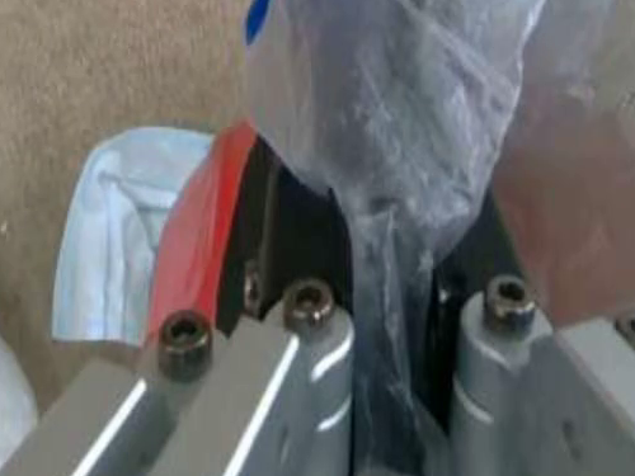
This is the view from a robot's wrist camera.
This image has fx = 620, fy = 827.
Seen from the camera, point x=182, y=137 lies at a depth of 39.8 cm.
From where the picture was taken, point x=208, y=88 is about 43.3 cm away.
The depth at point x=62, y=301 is 35.5 cm.
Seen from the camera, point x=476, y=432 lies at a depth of 9.8 cm.
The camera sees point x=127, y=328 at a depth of 37.6 cm.
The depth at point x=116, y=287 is 37.6 cm.
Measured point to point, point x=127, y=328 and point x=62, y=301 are 4.0 cm apart.
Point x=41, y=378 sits 39.3 cm from the camera.
